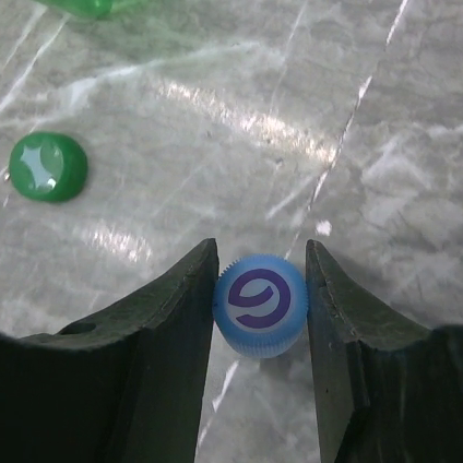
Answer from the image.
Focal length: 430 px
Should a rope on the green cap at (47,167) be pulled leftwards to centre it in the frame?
No.
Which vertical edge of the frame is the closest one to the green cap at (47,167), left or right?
Left.
